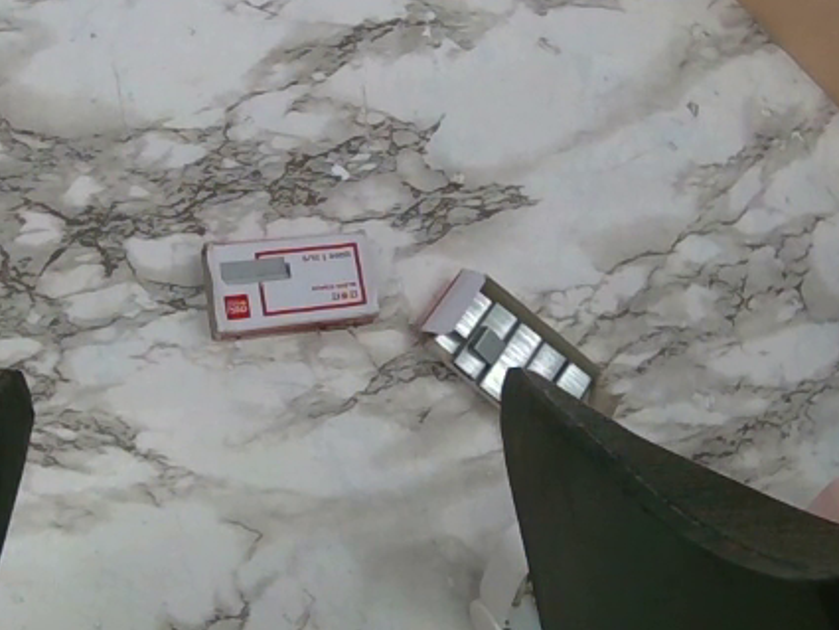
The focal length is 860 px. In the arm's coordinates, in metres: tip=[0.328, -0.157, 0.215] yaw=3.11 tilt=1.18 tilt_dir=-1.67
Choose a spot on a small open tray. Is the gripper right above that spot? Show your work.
Small open tray: at (453, 303)
Going straight down, the gripper lands at: (195, 480)
Offset right in the picture ≈ 0.107 m
Offset up in the picture ≈ 0.074 m
Picture right, in the arm's axes = (cos(yaw), sin(yaw)) = (cos(3.11), sin(3.11)) = (-1.000, 0.032)
Picture up, in the arm's axes = (-sin(yaw), cos(yaw)) = (-0.032, -1.000)
Move = offset right × picture right + offset up × picture up = 0.107 × (-1.000, 0.032) + 0.074 × (-0.032, -1.000) = (-0.109, -0.071) m
Goal = tip + move = (0.328, -0.157) + (-0.109, -0.071) = (0.219, -0.228) m
Length of the move = √((-0.109)² + (-0.071)²) = 0.130 m
Lined up (within 0.02 m)? 0.130 ≥ 0.02, so no
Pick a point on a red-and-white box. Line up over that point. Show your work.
Red-and-white box: at (291, 287)
Going straight down, the gripper lands at: (195, 480)
Offset right in the picture ≈ 0.036 m
Offset up in the picture ≈ 0.075 m
Picture right, in the arm's axes = (cos(yaw), sin(yaw)) = (cos(3.11), sin(3.11)) = (-1.000, 0.032)
Picture up, in the arm's axes = (-sin(yaw), cos(yaw)) = (-0.032, -1.000)
Move = offset right × picture right + offset up × picture up = 0.036 × (-1.000, 0.032) + 0.075 × (-0.032, -1.000) = (-0.038, -0.074) m
Goal = tip + move = (0.328, -0.157) + (-0.038, -0.074) = (0.290, -0.231) m
Length of the move = √((-0.038)² + (-0.074)²) = 0.083 m
Lined up to begin with (within 0.02 m)? 0.083 ≥ 0.02, so no
